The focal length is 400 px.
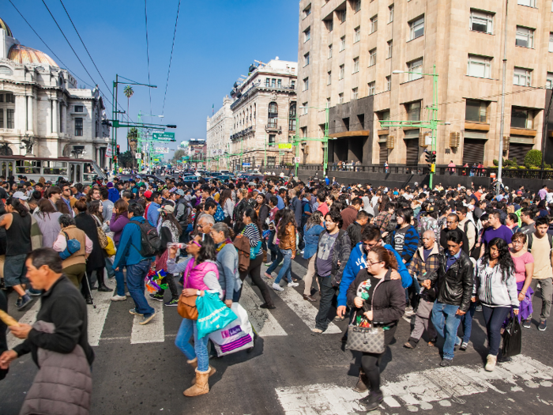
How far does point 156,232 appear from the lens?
7023mm

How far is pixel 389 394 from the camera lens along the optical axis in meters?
4.65

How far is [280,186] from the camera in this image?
1970 centimetres

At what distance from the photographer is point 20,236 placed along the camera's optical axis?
7086mm

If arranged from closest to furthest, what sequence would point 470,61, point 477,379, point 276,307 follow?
1. point 477,379
2. point 276,307
3. point 470,61

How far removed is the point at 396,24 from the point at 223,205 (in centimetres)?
3102

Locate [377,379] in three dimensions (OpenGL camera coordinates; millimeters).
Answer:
(1075, -1829, -4223)

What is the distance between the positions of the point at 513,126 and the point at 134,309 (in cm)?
3536

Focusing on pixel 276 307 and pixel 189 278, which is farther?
pixel 276 307

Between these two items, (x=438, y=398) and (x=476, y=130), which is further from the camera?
(x=476, y=130)

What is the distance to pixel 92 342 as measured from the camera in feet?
19.0

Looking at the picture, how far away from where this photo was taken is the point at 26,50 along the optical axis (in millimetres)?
67625

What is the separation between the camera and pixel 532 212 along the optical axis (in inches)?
336

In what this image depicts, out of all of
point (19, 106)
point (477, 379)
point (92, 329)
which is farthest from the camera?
point (19, 106)

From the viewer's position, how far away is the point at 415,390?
4.73 metres

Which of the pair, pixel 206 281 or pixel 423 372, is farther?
pixel 423 372

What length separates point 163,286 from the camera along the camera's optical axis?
285 inches

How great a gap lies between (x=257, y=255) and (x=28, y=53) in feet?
257

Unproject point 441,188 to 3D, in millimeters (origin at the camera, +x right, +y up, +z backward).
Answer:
(7512, 865, -18047)

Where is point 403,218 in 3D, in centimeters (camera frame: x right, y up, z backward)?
(229, -20, -714)

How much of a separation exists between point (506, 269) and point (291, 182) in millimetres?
12823

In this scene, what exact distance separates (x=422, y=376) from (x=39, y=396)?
4.31 meters

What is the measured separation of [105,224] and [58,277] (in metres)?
7.35
